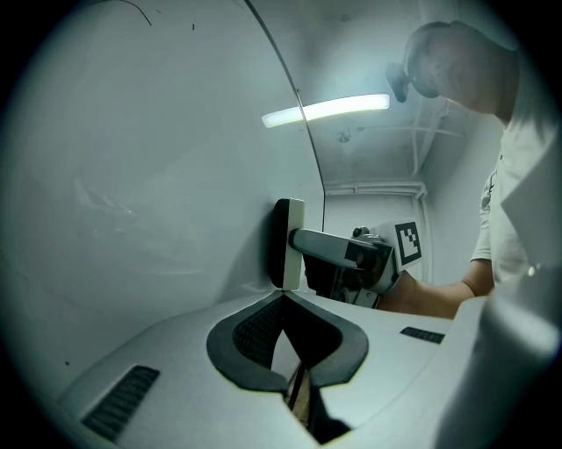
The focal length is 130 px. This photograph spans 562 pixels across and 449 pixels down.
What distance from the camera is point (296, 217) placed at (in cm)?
15.2

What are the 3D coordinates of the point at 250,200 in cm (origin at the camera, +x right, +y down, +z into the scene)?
(-3.3, -2.6, 13.8)

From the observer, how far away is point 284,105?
0.700ft

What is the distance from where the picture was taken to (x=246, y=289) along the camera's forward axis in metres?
0.132

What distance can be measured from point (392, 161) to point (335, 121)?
1219 mm

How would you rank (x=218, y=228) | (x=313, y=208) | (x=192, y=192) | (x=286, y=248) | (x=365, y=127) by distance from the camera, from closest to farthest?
(x=192, y=192), (x=218, y=228), (x=286, y=248), (x=313, y=208), (x=365, y=127)

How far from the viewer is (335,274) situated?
196 mm

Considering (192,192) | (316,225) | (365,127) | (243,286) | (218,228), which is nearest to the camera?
(192,192)

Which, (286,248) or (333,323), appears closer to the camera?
(333,323)

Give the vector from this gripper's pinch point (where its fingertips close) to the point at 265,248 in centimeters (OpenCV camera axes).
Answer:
(-2.9, -2.2, 5.9)

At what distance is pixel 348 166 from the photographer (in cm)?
207.2

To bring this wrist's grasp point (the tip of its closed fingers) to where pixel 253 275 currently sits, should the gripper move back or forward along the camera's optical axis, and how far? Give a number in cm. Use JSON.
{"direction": "forward", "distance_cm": 3.5}

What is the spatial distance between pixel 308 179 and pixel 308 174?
0.020 m

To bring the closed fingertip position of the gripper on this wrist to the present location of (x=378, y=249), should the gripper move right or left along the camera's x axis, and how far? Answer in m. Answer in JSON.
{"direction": "right", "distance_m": 0.109}

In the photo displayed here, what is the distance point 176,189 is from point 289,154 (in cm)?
22.1

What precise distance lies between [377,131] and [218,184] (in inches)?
86.74

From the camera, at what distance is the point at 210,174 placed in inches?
3.57

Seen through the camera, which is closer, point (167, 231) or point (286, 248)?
point (167, 231)

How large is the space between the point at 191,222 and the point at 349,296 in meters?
0.193

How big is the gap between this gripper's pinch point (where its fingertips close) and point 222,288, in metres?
0.059

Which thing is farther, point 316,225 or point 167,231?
point 316,225

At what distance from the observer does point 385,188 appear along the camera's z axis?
2.087 m

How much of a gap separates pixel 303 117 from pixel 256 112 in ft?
0.970

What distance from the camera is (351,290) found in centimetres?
15.5

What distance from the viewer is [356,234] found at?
0.205 meters

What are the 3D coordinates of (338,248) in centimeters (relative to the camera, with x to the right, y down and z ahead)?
(6.2, 2.7, 13.8)

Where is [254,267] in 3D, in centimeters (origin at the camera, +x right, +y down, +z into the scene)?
(-3.1, 4.9, 14.6)
